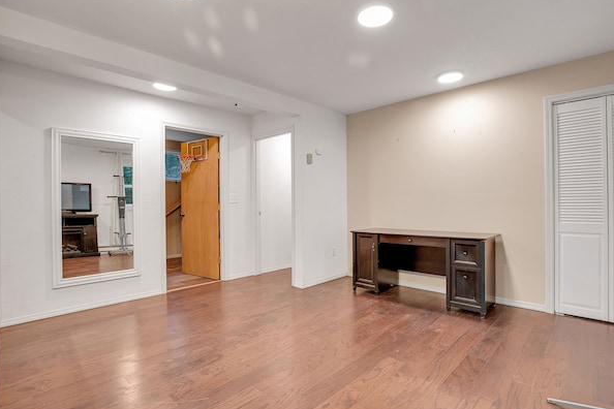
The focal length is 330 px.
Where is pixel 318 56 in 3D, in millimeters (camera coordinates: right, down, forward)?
(104, -1303, 2870)

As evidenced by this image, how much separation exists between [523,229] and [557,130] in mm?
1004

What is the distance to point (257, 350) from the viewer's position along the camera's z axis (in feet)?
8.17

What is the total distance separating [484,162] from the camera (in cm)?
356

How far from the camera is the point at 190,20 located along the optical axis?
7.46 ft

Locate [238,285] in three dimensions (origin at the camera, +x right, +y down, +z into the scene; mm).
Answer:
(-922, 1085, 4445)

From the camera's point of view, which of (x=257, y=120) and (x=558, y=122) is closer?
(x=558, y=122)

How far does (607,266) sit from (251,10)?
3.60 m

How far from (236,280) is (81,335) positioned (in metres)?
2.15

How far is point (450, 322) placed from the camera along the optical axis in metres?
3.01

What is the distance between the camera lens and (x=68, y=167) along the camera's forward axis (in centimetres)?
338

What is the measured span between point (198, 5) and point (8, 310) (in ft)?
10.3

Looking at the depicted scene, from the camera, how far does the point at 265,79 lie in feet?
11.2

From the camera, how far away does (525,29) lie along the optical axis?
2424 mm

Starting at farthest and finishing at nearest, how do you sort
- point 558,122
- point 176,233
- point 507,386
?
point 176,233 > point 558,122 > point 507,386

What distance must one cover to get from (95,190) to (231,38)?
231 cm

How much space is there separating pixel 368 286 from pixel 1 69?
13.9 ft

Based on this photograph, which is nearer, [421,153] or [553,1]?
[553,1]

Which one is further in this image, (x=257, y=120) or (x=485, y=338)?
(x=257, y=120)

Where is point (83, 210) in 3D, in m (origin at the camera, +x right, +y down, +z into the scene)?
(-2.38, 0.06, 3.52)

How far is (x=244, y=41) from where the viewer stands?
8.50 ft

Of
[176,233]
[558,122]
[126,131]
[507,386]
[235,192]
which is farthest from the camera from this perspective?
[176,233]

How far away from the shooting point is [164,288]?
4071 mm
